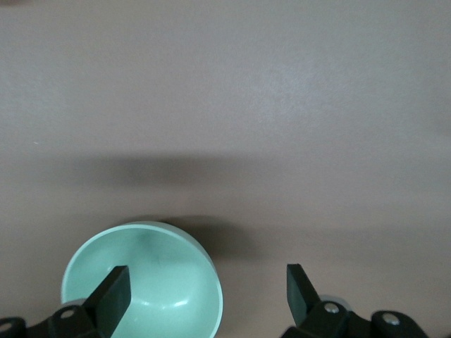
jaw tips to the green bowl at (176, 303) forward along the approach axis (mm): 97
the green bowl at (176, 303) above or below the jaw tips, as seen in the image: below
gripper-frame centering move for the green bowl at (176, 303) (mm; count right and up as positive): [-39, -84]
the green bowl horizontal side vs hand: left
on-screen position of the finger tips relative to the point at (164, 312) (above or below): above
